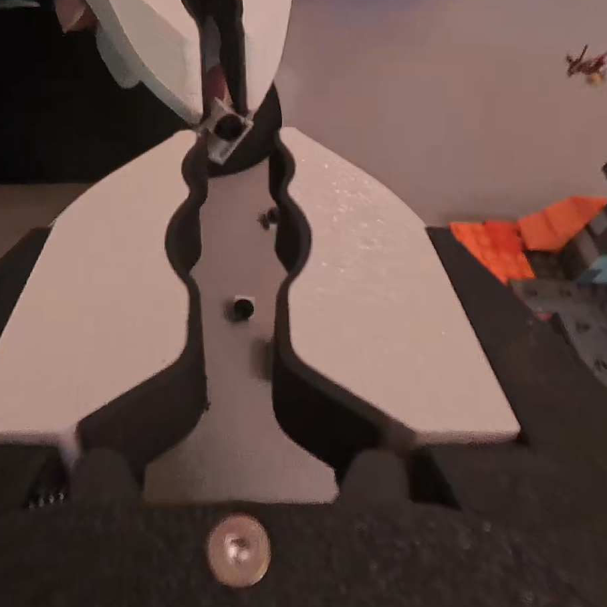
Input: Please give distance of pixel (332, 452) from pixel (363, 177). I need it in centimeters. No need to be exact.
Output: 5
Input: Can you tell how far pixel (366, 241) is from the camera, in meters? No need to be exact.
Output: 0.09
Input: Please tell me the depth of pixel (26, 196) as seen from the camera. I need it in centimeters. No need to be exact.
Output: 22
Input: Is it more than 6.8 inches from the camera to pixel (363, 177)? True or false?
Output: false
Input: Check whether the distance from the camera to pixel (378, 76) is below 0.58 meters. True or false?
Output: true
